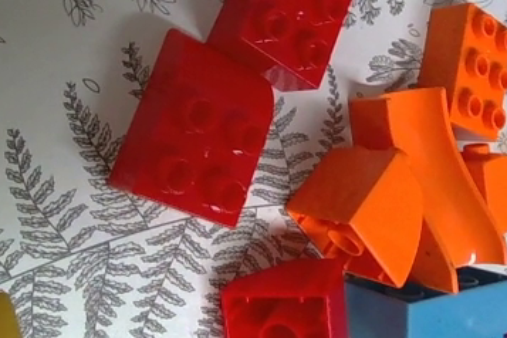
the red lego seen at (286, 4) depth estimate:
16.0 centimetres
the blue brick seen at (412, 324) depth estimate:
17.2 centimetres
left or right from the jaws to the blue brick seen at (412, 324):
right
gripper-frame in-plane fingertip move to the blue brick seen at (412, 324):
right: 3.9 centimetres, then down: 6.3 centimetres
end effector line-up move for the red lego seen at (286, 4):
left: 0.0 centimetres, then up: 3.0 centimetres
